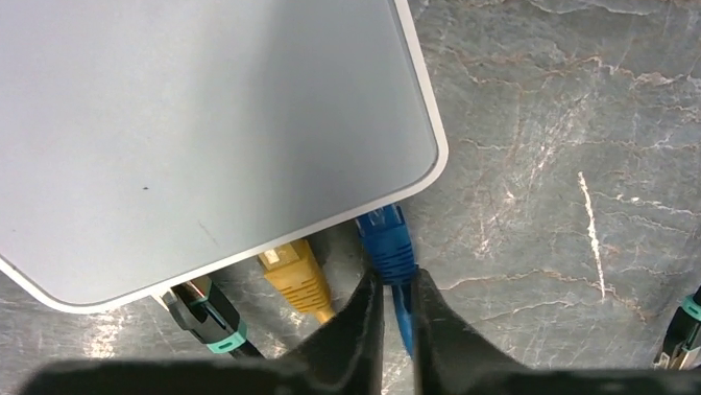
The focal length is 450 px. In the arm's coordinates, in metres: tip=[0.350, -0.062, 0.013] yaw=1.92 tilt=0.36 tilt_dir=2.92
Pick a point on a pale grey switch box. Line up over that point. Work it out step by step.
Pale grey switch box: pixel (164, 107)
Going straight down, the gripper lands at: (398, 278)
Error right in the image ≈ -0.051 m
Error up in the image ≈ 0.067 m
Image right, in the arm's axes = (cos(yaw), sin(yaw)) = (cos(1.92), sin(1.92)) = (-0.342, 0.940)
Image up, in the arm's axes = (-sin(yaw), cos(yaw)) = (-0.940, -0.342)
Move = error right · image right + error up · image up = -0.051 · (-0.342, 0.940) + 0.067 · (-0.940, -0.342) = (-0.046, -0.071) m
New position = tip + move = (0.350, -0.062) + (-0.046, -0.071) = (0.304, -0.133) m
Distance to move = √((-0.046)² + (-0.071)²) = 0.085 m
Lined up to begin with (within 0.02 m)? 0.085 ≥ 0.02, so no
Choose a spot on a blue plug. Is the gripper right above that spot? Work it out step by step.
Blue plug: pixel (388, 239)
Going straight down, the gripper lands at: (398, 278)
Error right in the image ≈ -0.005 m
Error up in the image ≈ 0.025 m
Image right, in the arm's axes = (cos(yaw), sin(yaw)) = (cos(1.92), sin(1.92)) = (-0.342, 0.940)
Image up, in the arm's axes = (-sin(yaw), cos(yaw)) = (-0.940, -0.342)
Move = error right · image right + error up · image up = -0.005 · (-0.342, 0.940) + 0.025 · (-0.940, -0.342) = (-0.022, -0.013) m
New position = tip + move = (0.350, -0.062) + (-0.022, -0.013) = (0.328, -0.075) m
Distance to move = √((-0.022)² + (-0.013)²) = 0.026 m
Lined up (within 0.02 m)? 0.026 ≥ 0.02, so no
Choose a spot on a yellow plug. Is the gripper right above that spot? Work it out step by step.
Yellow plug: pixel (293, 273)
Going straight down, the gripper lands at: (398, 278)
Error right in the image ≈ -0.032 m
Error up in the image ≈ 0.016 m
Image right, in the arm's axes = (cos(yaw), sin(yaw)) = (cos(1.92), sin(1.92)) = (-0.342, 0.940)
Image up, in the arm's axes = (-sin(yaw), cos(yaw)) = (-0.940, -0.342)
Move = error right · image right + error up · image up = -0.032 · (-0.342, 0.940) + 0.016 · (-0.940, -0.342) = (-0.004, -0.036) m
New position = tip + move = (0.350, -0.062) + (-0.004, -0.036) = (0.346, -0.098) m
Distance to move = √((-0.004)² + (-0.036)²) = 0.036 m
Lined up (within 0.02 m)? 0.036 ≥ 0.02, so no
